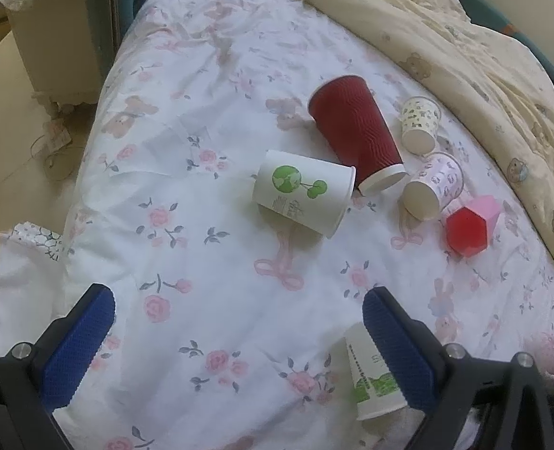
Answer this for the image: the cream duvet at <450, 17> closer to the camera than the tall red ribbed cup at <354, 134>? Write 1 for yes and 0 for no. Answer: 0
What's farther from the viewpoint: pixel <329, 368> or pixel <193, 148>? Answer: pixel <193, 148>
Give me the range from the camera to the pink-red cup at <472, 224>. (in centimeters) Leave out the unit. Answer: 31.2
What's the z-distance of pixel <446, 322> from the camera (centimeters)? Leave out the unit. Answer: 28.3
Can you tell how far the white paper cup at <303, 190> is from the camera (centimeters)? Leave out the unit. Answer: 24.5
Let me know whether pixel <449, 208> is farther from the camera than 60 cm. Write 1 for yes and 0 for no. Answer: 0
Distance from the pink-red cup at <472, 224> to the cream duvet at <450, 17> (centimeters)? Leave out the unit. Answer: 89.3
